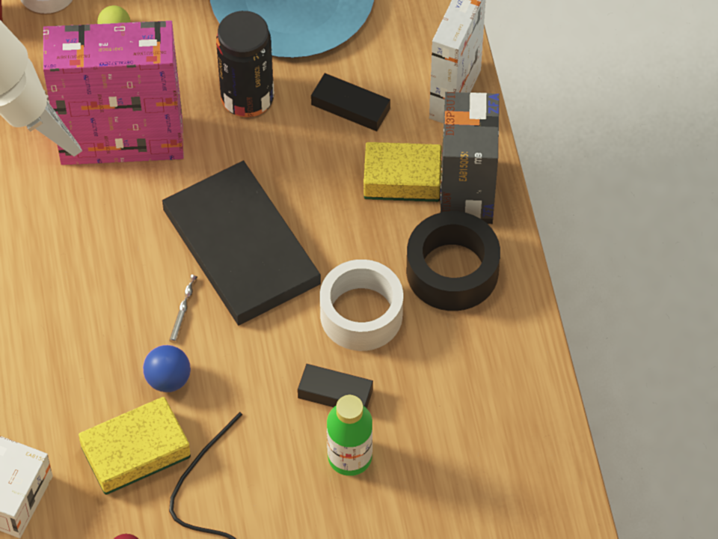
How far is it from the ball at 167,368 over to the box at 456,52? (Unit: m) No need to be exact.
About 0.5 m.
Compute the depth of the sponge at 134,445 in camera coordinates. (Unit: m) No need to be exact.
The camera is 3.0 m from the sponge at 134,445.
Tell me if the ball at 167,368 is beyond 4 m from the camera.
No
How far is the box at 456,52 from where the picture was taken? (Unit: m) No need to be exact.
About 3.1 m from the camera.
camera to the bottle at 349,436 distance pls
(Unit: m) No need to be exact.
Roughly 2.9 m.
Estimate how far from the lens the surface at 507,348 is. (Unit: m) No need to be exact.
About 3.1 m from the camera.
